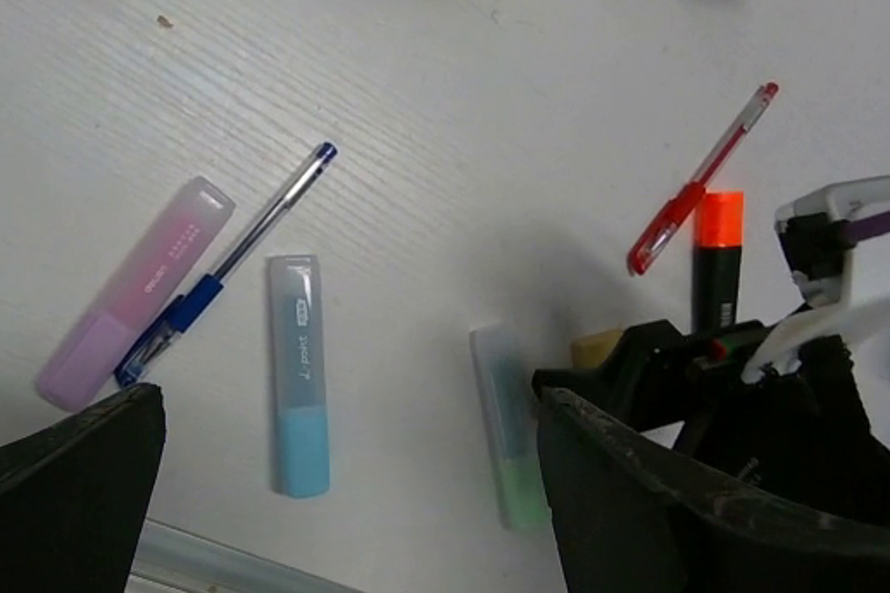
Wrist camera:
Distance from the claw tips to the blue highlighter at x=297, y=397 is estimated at 17.6 centimetres.
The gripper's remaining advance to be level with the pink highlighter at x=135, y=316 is 10.8 centimetres.
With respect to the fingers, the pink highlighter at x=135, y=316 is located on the left.
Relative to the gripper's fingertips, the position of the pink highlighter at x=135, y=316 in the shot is higher.
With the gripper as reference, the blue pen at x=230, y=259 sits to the left.
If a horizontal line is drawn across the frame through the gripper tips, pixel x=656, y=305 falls above it.
